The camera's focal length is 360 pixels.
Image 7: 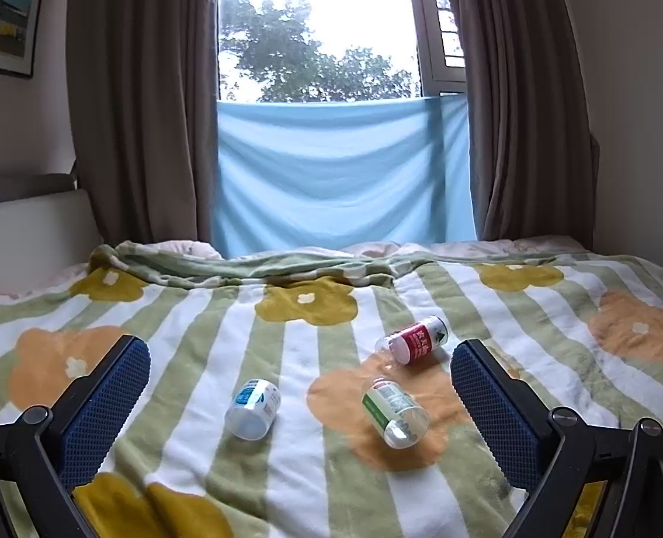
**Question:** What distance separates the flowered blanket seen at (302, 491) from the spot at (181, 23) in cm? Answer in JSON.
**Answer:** {"result_cm": 135.0}

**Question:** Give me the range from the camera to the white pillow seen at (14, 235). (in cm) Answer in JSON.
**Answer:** {"result_cm": 74.4}

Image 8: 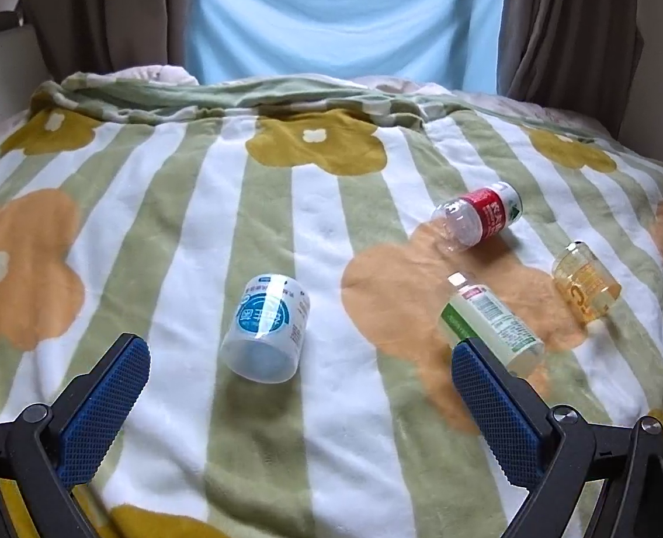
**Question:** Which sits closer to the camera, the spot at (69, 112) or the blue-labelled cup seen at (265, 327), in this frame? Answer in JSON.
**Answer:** {"result": "blue-labelled cup seen at (265, 327)"}

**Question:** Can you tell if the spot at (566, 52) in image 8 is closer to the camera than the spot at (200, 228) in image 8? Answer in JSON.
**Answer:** {"result": false}

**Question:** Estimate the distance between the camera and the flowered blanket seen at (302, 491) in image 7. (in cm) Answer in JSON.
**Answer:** {"result_cm": 36.0}

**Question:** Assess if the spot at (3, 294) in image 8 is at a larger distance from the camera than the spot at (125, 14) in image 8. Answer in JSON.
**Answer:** {"result": false}

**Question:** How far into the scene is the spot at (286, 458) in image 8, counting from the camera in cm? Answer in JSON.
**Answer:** {"result_cm": 23.9}

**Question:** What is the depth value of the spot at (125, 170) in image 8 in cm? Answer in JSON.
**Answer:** {"result_cm": 49.2}

